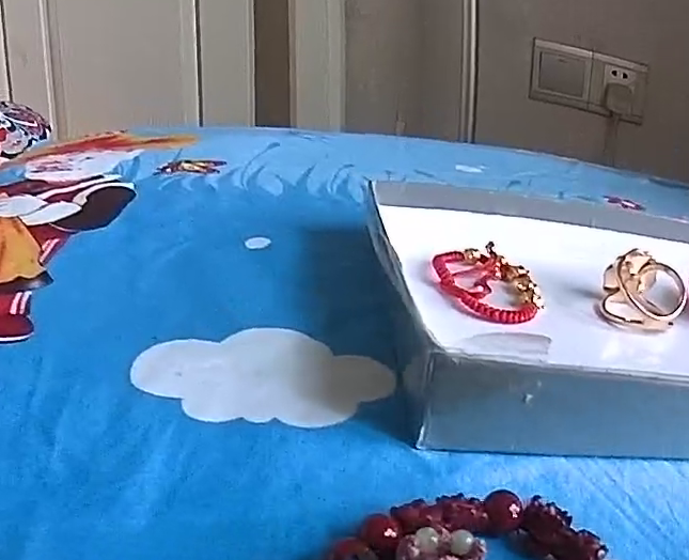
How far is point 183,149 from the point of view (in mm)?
467

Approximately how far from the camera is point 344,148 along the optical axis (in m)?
0.51

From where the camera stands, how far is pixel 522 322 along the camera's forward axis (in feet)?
0.88

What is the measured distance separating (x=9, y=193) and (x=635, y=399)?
1.159 ft

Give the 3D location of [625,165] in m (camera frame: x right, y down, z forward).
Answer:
(0.420, -0.179, 0.903)

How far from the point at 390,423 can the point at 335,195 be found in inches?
9.09

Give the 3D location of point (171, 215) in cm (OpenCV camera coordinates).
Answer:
(-9.3, -3.7, 35.2)

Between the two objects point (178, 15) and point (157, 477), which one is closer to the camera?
point (157, 477)

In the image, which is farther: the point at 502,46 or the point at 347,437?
the point at 502,46

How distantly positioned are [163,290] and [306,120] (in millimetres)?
651

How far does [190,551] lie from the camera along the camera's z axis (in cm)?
14.5

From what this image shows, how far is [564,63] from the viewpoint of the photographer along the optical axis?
865mm

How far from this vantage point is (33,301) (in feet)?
0.84

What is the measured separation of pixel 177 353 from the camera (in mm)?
227

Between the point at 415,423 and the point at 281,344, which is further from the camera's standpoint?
the point at 281,344

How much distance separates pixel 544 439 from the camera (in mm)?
190

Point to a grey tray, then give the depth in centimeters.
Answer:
(642, 415), 18.8 centimeters

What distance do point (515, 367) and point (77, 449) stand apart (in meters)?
0.13
